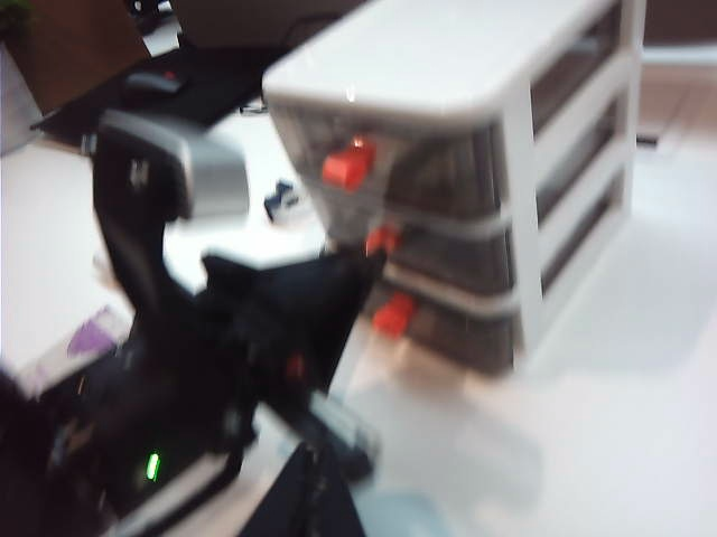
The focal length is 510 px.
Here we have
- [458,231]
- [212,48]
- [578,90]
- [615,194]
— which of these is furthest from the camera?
[212,48]

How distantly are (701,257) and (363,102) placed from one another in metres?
0.230

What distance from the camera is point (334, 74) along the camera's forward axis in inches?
9.49

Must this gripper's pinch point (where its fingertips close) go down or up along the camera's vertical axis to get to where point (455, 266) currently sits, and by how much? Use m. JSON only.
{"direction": "up", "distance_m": 0.037}

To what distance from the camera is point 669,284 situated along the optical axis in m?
0.297

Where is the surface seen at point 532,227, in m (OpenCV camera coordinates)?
(0.077, -0.018, 0.235)

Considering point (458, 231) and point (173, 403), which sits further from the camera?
point (458, 231)

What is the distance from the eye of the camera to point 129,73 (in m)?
0.872

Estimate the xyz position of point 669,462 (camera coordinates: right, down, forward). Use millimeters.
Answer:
(136, 87, 228)

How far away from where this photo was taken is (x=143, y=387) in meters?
0.180

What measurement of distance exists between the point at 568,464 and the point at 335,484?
7.60 inches

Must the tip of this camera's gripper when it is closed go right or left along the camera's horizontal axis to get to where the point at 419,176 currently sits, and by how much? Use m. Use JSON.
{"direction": "right", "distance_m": 0.031}

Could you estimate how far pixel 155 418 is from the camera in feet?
0.585

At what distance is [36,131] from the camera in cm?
84.1

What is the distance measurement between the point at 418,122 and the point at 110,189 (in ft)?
0.356

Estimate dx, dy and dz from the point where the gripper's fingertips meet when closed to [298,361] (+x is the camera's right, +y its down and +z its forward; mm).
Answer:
(-17, 0, 104)

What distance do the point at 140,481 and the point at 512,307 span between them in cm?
16.9

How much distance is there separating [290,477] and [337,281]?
0.143 meters

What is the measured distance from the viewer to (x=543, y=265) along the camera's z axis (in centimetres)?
26.1

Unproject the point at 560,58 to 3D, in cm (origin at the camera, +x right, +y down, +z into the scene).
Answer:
(9.4, -10.0, 24.5)

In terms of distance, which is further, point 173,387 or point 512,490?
point 512,490

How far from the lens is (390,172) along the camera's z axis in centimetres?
22.1

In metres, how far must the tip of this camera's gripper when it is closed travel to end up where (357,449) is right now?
0.079

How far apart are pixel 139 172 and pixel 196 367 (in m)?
0.074

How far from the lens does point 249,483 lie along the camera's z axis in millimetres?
275

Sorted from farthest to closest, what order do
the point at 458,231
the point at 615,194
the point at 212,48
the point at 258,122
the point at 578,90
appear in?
the point at 212,48 > the point at 258,122 > the point at 615,194 > the point at 578,90 > the point at 458,231
